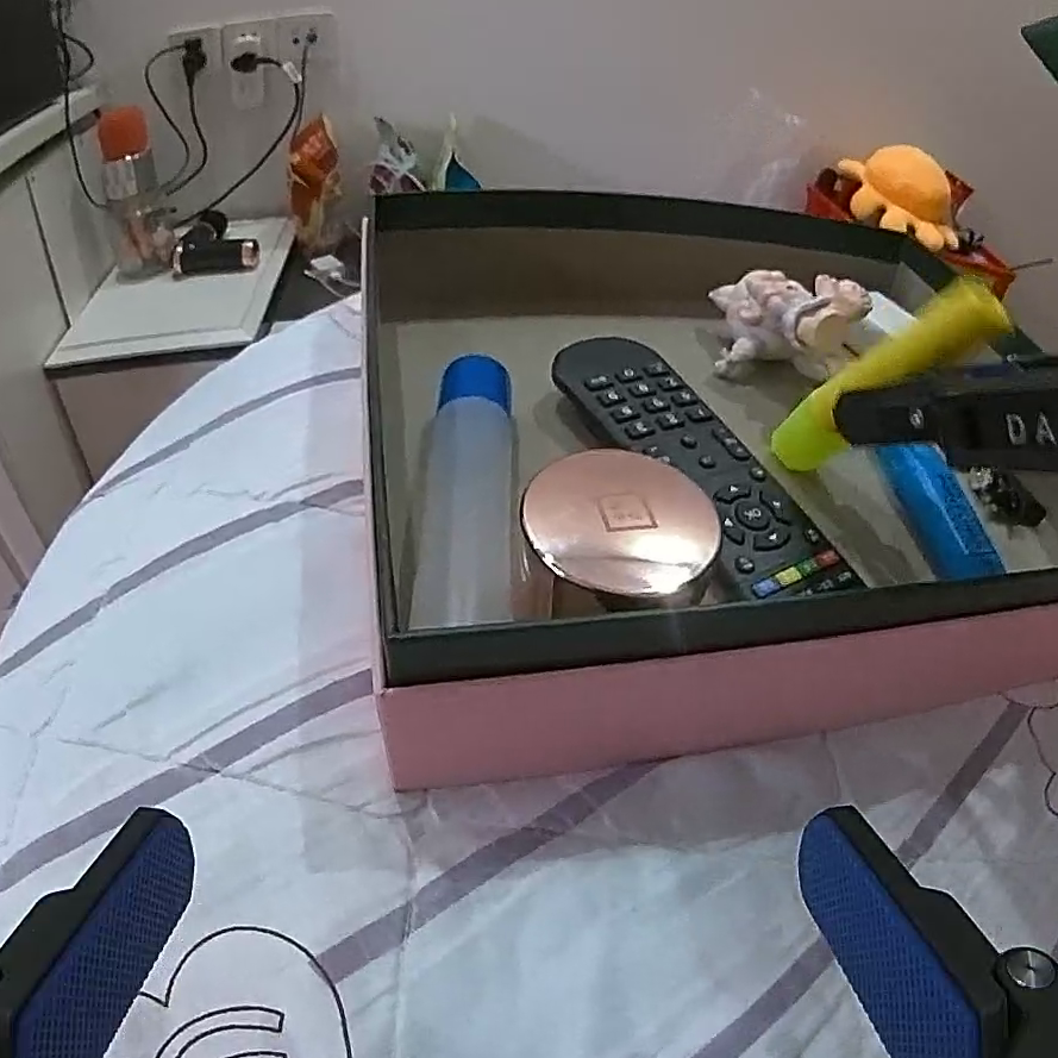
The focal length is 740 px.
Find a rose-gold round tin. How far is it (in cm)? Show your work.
Position in the image: (618, 534)
Endpoints: (522, 504), (719, 543)
Apparent size = sqrt((719 - 522)^2 + (543 - 504)^2) = 201 px
Real size ≈ 4.4 cm
Distance from the camera = focal length * real size / apparent size = 740 * 4.4 / 201 = 16.2 cm
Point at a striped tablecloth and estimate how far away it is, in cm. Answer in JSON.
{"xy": [568, 963], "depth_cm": 14.6}
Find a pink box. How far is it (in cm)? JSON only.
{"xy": [746, 701], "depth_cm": 16.4}
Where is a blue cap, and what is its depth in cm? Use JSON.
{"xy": [476, 381], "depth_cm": 23.5}
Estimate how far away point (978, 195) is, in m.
0.979
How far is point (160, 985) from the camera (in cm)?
13.4
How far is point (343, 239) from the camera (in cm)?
101.4
